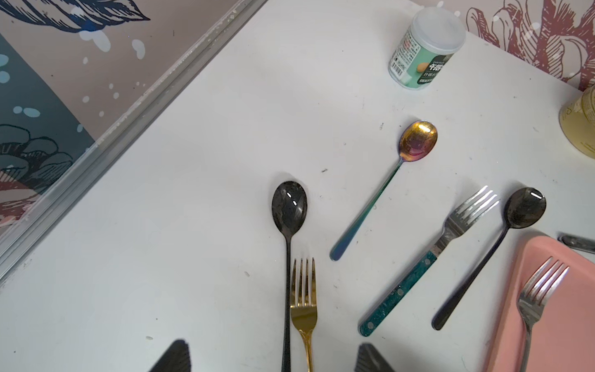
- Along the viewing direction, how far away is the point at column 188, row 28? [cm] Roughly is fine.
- 42 cm.
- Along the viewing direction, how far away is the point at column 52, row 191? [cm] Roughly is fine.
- 32 cm.
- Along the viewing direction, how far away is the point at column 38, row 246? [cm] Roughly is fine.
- 25 cm.
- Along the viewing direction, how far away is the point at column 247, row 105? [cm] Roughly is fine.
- 36 cm.
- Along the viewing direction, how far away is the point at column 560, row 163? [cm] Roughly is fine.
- 41 cm.
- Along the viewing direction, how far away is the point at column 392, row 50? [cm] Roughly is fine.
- 44 cm.
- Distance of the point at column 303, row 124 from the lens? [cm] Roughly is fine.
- 36 cm.
